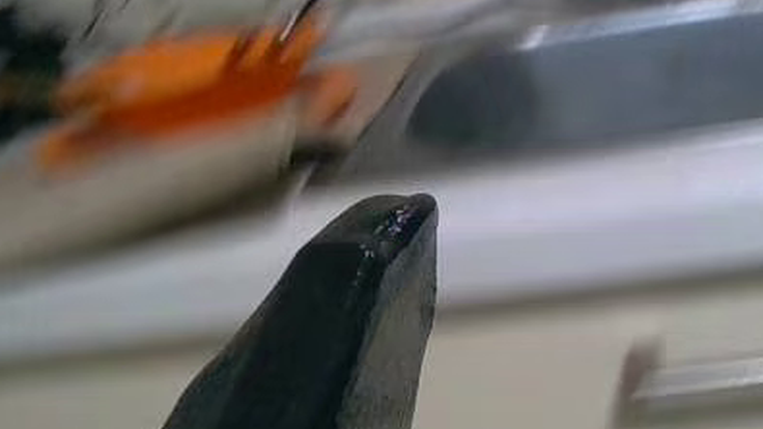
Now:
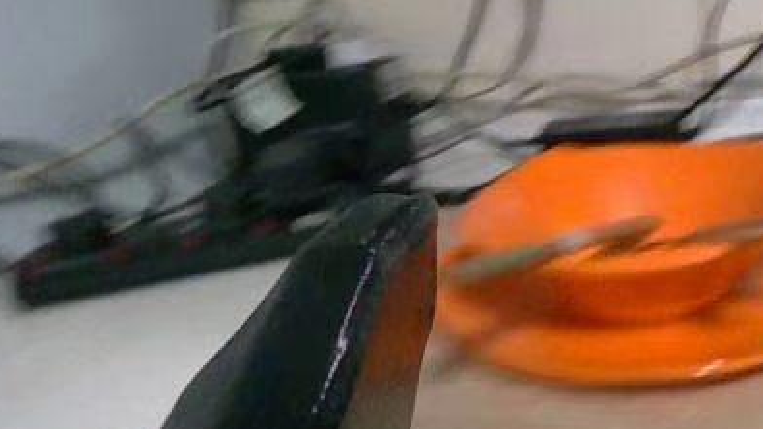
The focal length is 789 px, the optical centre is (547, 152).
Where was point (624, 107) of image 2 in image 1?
[249, 29]
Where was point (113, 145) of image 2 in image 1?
out of view
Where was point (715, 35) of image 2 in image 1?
out of view
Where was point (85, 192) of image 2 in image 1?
out of view
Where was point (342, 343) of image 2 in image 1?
on the gripper
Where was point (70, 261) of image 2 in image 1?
out of view
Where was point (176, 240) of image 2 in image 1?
out of view
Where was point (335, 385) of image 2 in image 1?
on the gripper
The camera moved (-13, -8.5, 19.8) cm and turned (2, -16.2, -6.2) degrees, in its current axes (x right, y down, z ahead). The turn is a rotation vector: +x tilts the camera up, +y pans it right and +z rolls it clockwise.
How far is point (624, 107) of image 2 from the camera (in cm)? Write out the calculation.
Same point in image 1: (249, 29)
Lens distortion: small
Without the rotation = (249, 29) rotated by (-2, 16.2, 6.2) degrees = (498, 46)
Shift in x = 498 − 624 = -126 px
Pixels from centre = 498 − 547 = -49 px
Depth = (focal length × move right − pixels from centre × move ahead) ÷ shift = (789 × (-13) − (-49) × 19.8) ÷ (-126) = (-10257 − (-970.2)) ÷ (-126) = -9286.8 ÷ (-126) = 73.7 cm
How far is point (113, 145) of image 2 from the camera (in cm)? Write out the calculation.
Same point in image 1: out of view, so can't triangulate
Depth by eye ≈ 72.0 cm
